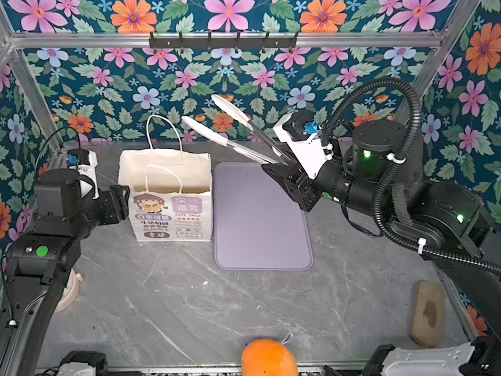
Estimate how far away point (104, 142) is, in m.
1.262
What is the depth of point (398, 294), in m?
0.890
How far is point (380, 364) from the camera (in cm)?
65.4
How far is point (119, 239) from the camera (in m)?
1.005
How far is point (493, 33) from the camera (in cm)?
81.4
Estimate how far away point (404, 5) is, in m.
0.896
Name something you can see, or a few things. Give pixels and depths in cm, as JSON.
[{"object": "black hook rail", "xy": [179, 42], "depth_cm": 93.4}]
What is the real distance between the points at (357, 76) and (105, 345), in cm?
102.8
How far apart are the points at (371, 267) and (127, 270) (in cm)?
66.5
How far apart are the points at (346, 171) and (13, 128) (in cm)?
95.6
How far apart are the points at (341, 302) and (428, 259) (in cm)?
53.3
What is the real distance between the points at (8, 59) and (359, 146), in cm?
94.2
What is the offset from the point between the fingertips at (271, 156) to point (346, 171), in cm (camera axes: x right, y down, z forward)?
7.8, 2.6, -11.7
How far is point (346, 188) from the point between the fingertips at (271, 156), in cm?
15.4
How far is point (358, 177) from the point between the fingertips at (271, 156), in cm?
17.8
